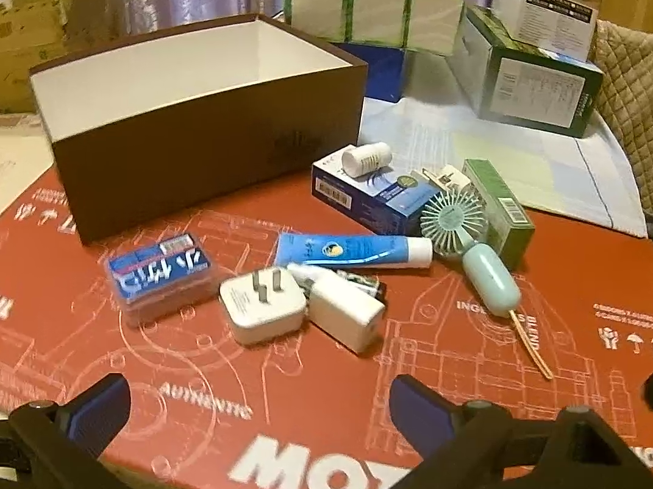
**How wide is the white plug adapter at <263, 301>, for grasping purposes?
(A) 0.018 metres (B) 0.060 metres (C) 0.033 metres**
(B)

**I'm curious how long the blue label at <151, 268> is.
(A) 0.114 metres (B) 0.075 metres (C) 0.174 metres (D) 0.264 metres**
(B)

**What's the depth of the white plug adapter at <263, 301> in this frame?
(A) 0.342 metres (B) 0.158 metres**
(A)

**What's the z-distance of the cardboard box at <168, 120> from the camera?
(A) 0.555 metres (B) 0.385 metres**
(B)

